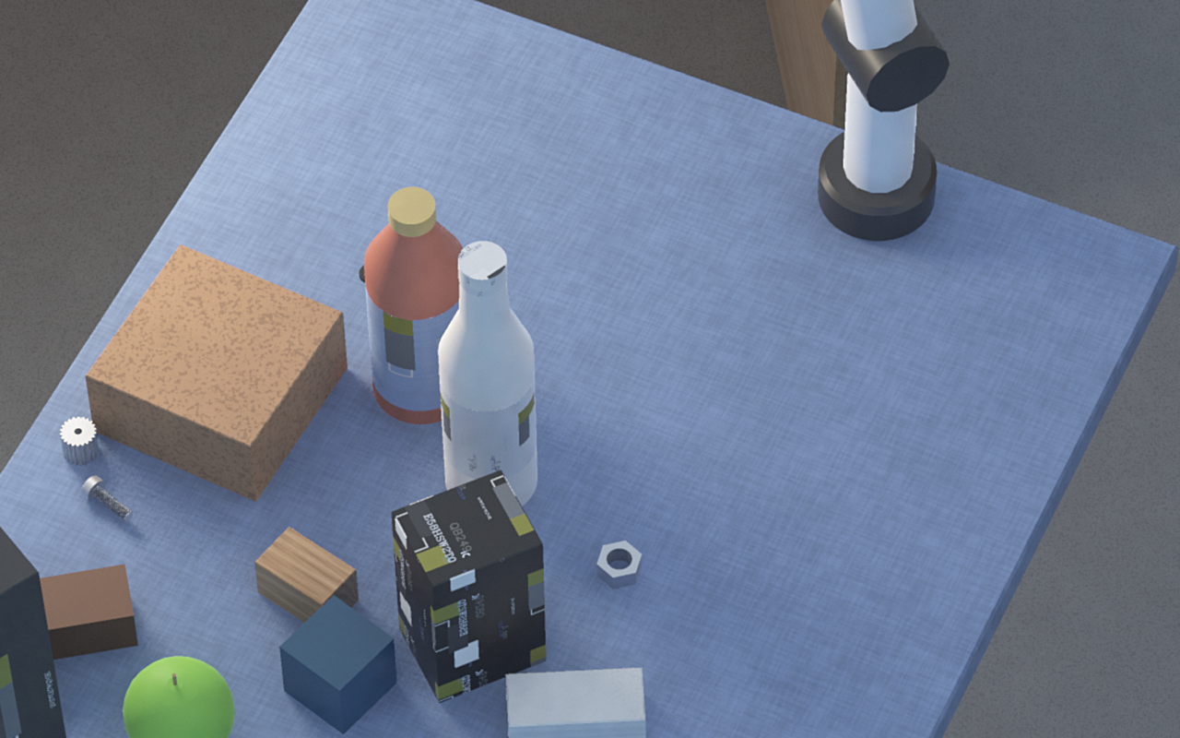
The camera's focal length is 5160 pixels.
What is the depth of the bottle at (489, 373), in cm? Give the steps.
Physical size ≈ 5.9 cm
Edges: (440, 375), (534, 372)
Size in the image = √((534 - 440)² + (375 - 372)²) = 94 px
Depth = focal length × physical size / size in the image = 5160 × 5.9 / 94 = 323.9 cm
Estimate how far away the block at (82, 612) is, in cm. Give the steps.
Physical size ≈ 5.3 cm
Edges: (47, 618), (131, 604)
Size in the image = √((131 - 47)² + (618 - 604)²) = 85 px
Depth = focal length × physical size / size in the image = 5160 × 5.3 / 85 = 321.7 cm
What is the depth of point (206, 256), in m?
3.380
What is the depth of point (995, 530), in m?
3.321
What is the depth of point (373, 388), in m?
3.384
